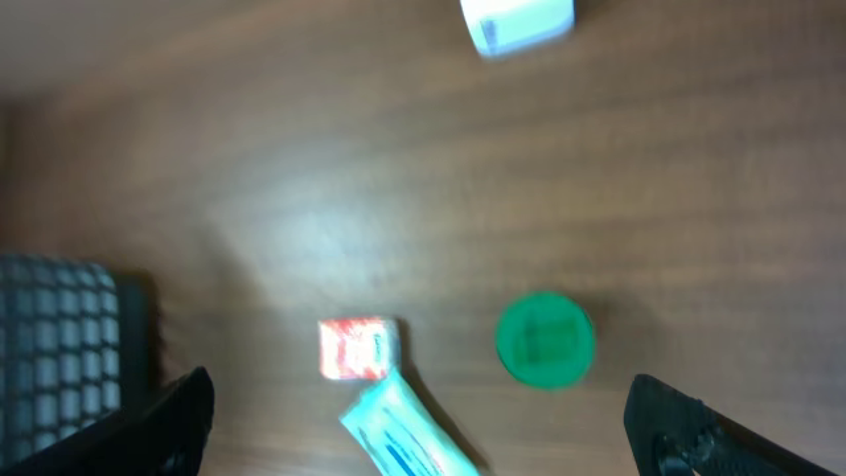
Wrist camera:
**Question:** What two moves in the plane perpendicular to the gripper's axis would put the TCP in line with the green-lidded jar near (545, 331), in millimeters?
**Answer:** Right 85 millimeters / down 108 millimeters.

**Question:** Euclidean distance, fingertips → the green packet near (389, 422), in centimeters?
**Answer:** About 31.3 centimeters.

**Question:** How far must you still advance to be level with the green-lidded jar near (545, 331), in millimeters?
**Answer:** About 167 millimeters.

